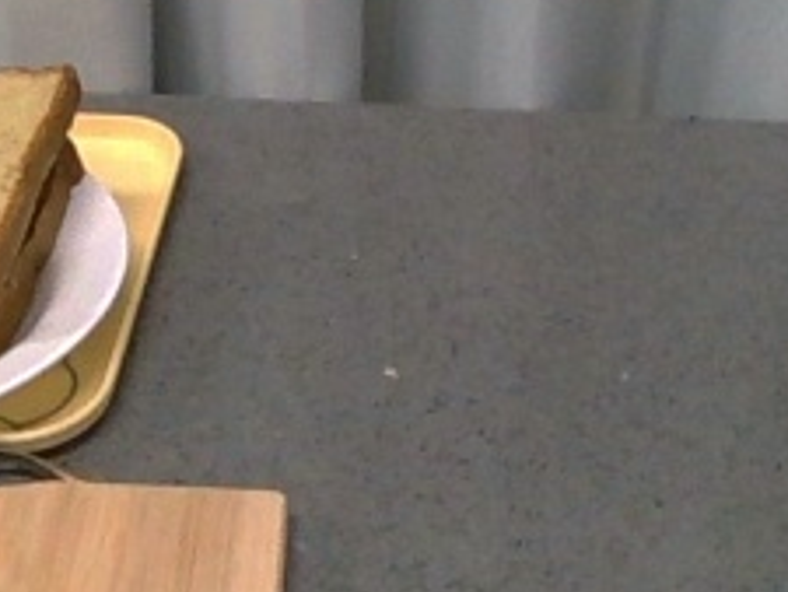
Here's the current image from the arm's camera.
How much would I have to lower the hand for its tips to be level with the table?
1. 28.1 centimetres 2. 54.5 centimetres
1
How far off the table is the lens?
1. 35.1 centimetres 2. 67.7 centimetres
1
